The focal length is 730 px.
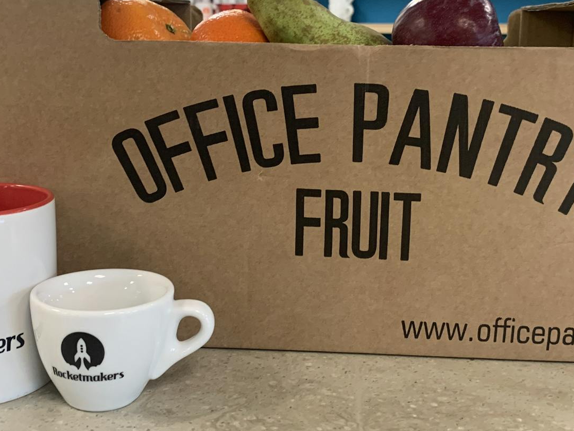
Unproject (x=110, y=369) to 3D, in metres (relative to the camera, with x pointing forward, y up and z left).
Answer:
(0.45, -0.09, 0.11)

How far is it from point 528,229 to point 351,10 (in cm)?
280

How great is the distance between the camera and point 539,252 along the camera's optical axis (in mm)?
543

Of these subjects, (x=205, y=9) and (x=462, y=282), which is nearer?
(x=462, y=282)

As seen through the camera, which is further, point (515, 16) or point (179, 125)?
point (515, 16)

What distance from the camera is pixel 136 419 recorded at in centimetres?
46

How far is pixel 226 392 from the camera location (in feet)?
1.63

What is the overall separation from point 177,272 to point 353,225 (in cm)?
14

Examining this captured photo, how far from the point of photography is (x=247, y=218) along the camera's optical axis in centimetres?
55

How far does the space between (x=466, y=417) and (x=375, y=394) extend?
0.06 m

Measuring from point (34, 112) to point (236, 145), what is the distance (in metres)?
0.15

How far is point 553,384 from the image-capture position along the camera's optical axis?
519 mm

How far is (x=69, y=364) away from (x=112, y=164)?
163 mm

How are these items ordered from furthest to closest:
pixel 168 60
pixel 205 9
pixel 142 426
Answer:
1. pixel 205 9
2. pixel 168 60
3. pixel 142 426

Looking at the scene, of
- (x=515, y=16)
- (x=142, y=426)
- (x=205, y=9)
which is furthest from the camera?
(x=205, y=9)

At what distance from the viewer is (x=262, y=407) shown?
1.57ft

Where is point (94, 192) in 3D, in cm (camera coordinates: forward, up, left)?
(56, 2, 15)

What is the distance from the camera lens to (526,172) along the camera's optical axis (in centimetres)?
53

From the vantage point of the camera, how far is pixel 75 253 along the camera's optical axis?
574 millimetres

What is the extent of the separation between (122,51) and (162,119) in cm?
6

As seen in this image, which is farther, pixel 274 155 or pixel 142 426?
pixel 274 155

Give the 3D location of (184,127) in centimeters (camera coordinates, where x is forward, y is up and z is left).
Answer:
(55, 7, 8)

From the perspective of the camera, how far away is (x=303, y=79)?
530mm
